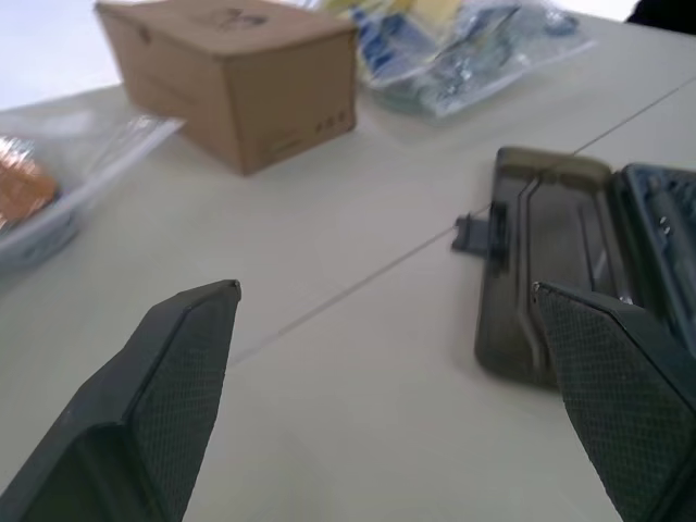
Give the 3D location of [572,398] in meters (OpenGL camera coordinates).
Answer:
(0.045, -0.027, -0.084)

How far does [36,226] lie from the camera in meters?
0.24

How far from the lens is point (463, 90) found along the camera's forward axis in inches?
15.88

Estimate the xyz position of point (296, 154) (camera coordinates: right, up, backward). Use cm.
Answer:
(-4.3, 8.9, -35.6)

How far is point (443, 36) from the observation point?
1.343 feet

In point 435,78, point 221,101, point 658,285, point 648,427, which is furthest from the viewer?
point 435,78

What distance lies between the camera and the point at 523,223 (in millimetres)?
273

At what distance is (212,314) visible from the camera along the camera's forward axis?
0.08 m

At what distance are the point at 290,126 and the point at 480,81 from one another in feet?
0.66

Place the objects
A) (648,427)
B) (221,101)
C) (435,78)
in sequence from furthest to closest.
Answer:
(435,78) → (221,101) → (648,427)

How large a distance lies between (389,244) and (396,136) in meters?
0.15

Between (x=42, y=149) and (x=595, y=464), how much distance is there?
34.7 centimetres

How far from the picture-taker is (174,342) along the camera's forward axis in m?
0.07

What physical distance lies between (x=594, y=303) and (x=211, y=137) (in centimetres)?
31.9

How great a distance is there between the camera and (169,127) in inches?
10.89

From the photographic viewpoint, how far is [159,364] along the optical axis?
0.204ft

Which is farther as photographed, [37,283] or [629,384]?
[37,283]

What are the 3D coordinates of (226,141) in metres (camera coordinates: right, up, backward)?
(-0.091, 0.091, -0.323)

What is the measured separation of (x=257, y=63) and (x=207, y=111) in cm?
5.6

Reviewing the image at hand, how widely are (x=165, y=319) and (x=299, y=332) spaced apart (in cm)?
14.7

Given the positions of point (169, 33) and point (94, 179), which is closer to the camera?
point (94, 179)

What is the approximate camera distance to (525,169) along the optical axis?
0.32 m

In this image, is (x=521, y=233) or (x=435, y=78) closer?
(x=521, y=233)
